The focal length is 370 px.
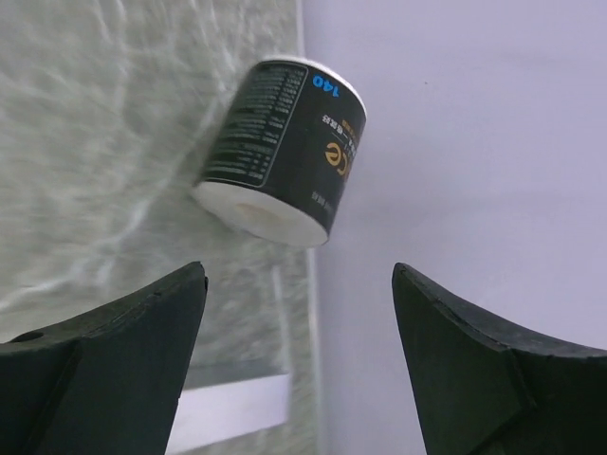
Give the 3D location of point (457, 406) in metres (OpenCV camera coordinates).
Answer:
(0.032, 0.039, 0.080)

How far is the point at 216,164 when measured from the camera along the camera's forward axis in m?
0.23

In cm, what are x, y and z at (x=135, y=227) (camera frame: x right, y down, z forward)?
(-11.8, 0.1, 25.0)

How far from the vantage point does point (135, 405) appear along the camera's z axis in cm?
9.0

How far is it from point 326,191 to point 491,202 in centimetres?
13.9

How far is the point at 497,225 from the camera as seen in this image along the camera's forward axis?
28.6cm

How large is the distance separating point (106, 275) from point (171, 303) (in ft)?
0.50

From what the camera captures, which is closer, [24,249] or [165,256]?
[24,249]

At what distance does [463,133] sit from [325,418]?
31.9cm

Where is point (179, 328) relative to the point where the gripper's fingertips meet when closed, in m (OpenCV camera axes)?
(-0.036, 0.014, -0.031)

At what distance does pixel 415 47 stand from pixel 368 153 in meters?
0.10

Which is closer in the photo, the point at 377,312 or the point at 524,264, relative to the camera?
the point at 524,264

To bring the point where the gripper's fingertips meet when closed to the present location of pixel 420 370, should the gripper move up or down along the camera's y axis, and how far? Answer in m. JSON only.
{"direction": "down", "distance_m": 0.024}

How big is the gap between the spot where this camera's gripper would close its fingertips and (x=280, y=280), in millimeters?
192

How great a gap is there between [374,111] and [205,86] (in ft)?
0.53

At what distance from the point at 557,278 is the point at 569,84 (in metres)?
0.13

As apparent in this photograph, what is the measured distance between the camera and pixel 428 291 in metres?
0.11

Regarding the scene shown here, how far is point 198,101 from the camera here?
283mm

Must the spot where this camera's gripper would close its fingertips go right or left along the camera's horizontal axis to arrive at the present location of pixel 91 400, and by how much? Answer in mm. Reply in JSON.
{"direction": "left", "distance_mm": 38}

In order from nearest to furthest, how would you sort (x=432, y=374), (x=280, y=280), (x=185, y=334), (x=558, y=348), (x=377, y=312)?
(x=558, y=348) < (x=432, y=374) < (x=185, y=334) < (x=280, y=280) < (x=377, y=312)

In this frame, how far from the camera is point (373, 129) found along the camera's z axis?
1.188 feet

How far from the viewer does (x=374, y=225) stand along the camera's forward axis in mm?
367

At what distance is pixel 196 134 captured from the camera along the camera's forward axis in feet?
0.93

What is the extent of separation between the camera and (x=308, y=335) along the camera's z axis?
14.32 inches

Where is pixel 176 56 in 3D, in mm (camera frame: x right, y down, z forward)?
(-98, -124, 271)

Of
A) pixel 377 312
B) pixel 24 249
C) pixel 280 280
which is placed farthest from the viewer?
pixel 377 312

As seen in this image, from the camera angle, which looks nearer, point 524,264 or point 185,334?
point 185,334
